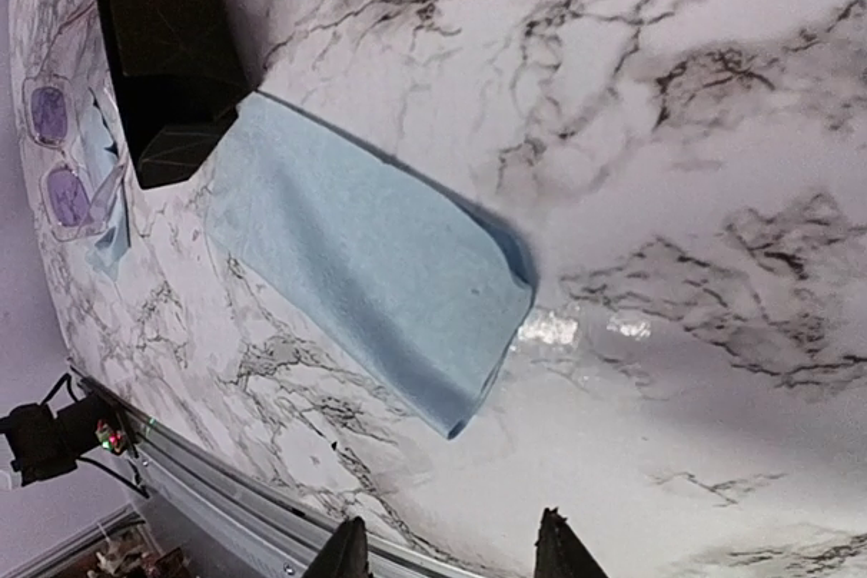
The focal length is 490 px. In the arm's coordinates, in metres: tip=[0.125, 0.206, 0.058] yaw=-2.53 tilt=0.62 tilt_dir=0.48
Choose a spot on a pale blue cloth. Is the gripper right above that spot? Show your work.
Pale blue cloth: at (421, 292)
Spot straight below the gripper: (553, 426)
Gap right in the image: about -0.043 m
Gap up in the image: about 0.030 m
Image right, in the arm's axes = (cos(yaw), sin(yaw)) = (cos(-2.53), sin(-2.53)) = (-0.819, -0.574)
Image up, in the arm's axes = (-sin(yaw), cos(yaw)) = (0.574, -0.819)
Move = gap right * image right + gap up * image up = -0.043 * (-0.819, -0.574) + 0.030 * (0.574, -0.819) = (0.052, 0.000) m
Target = tip + move = (0.125, 0.206) + (0.052, 0.000) = (0.177, 0.206) m
Length of the move = sqrt(0.052^2 + 0.000^2) = 0.052 m
Lined up (within 0.02 m)? 0.052 >= 0.02, so no
